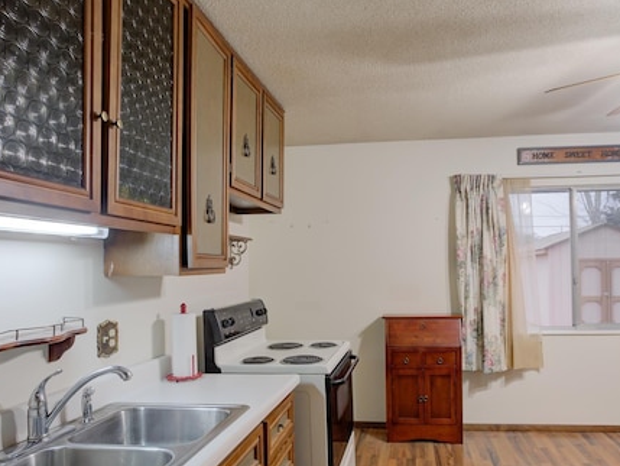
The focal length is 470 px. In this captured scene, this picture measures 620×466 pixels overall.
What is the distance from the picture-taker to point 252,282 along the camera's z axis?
414 cm

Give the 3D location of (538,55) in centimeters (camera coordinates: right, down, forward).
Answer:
(112, -87, 227)

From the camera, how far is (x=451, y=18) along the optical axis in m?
1.96

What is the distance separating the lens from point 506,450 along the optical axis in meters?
3.26

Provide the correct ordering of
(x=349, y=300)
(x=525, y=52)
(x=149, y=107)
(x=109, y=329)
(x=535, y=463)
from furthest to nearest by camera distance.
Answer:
1. (x=349, y=300)
2. (x=535, y=463)
3. (x=525, y=52)
4. (x=109, y=329)
5. (x=149, y=107)

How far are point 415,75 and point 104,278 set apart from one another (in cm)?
184

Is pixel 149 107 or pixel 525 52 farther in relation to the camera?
pixel 525 52

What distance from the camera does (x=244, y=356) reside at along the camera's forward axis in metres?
2.69

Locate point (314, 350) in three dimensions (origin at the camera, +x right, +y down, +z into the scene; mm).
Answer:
(31, 703, 2787)

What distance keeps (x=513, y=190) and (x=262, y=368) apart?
2.58 metres

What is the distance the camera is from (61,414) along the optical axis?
5.06 feet

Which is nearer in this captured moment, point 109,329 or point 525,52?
point 109,329

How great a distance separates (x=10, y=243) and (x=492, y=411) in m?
3.54

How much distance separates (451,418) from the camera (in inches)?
135

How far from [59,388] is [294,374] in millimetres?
1013

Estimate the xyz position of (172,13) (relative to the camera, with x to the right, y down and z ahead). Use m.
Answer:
(-0.47, -0.77, 1.75)

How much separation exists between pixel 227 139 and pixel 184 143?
38 cm

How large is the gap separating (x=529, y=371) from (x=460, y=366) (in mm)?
695

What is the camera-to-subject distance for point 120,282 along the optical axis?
6.50ft

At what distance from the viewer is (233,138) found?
2.22m

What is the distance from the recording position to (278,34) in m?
2.17

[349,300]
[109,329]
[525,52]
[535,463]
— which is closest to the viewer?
[109,329]

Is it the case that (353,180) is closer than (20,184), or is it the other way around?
(20,184)
